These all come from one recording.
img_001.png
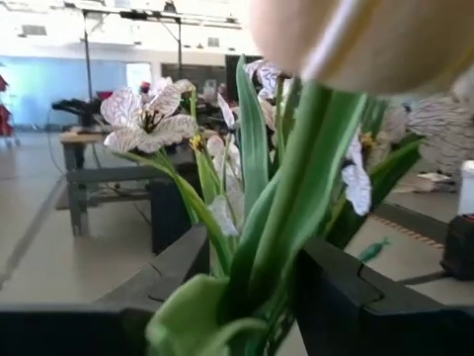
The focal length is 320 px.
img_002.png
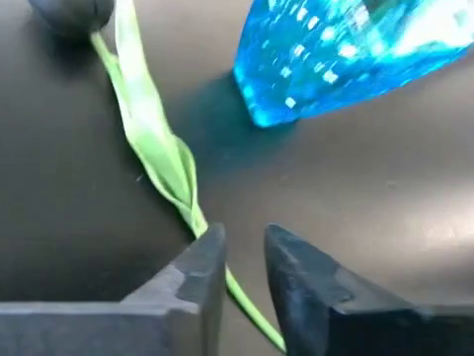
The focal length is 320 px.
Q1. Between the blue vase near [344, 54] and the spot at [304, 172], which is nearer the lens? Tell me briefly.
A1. Closer: the blue vase near [344, 54]

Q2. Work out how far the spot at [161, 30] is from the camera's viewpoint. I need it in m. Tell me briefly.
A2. Estimated at 0.18 m.

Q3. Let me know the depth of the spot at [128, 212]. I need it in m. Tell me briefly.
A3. It's roughly 0.14 m from the lens.

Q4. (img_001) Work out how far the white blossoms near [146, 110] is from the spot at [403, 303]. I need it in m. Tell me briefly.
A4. About 0.10 m.

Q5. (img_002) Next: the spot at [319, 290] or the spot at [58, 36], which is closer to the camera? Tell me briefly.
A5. The spot at [319, 290], by the look of it.

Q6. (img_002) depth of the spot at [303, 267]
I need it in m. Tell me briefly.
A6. Estimated at 0.07 m.

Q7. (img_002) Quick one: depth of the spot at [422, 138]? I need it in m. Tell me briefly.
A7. Depth: 0.28 m.

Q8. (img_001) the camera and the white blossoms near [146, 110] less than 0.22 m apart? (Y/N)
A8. Y.

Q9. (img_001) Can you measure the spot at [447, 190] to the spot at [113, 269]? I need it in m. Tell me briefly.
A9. Looks like 4.01 m.

